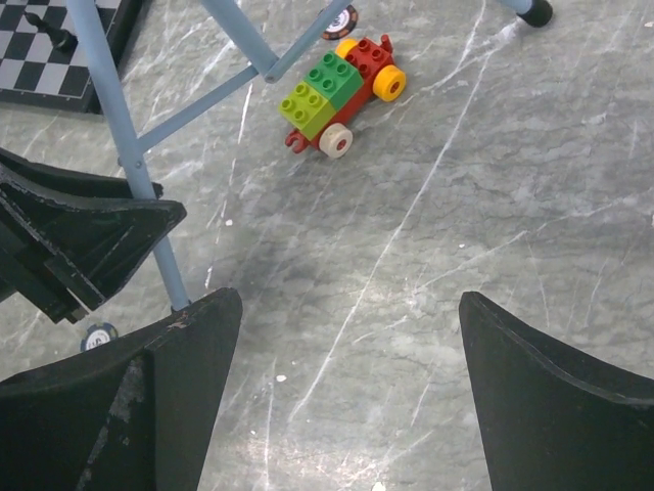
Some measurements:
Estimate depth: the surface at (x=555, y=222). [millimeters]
303 mm.

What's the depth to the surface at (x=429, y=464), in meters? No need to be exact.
Somewhere near 0.30 m.

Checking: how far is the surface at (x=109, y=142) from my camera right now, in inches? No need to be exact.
Estimated at 19 in.

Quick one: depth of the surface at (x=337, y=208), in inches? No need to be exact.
About 14 in from the camera.

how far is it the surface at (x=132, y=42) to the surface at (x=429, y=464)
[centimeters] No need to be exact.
About 51 cm apart.

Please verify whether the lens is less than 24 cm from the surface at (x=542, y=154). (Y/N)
N.

